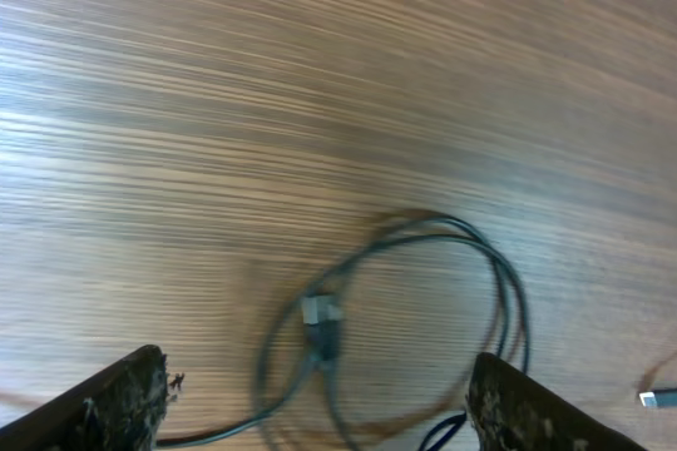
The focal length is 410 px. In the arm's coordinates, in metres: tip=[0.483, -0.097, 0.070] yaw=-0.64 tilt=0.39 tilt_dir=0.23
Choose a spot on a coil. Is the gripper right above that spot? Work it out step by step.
Coil: at (322, 311)
Where the gripper would land: (273, 275)
Gap right in the picture ~ 0.022 m
Gap up in the picture ~ -0.018 m
Picture right, in the arm's axes = (cos(yaw), sin(yaw)) = (cos(-0.64), sin(-0.64)) = (0.802, -0.597)
Picture up, in the arm's axes = (-sin(yaw), cos(yaw)) = (0.597, 0.802)
Move = gap right * picture right + gap up * picture up = 0.022 * (0.802, -0.597) + (-0.018) * (0.597, 0.802) = (0.007, -0.028) m
Target = tip + move = (0.483, -0.097) + (0.007, -0.028) = (0.490, -0.125) m
Distance to move = sqrt(0.007**2 + (-0.028)**2) = 0.029 m
Lined up (within 0.02 m)? 0.029 >= 0.02, so no
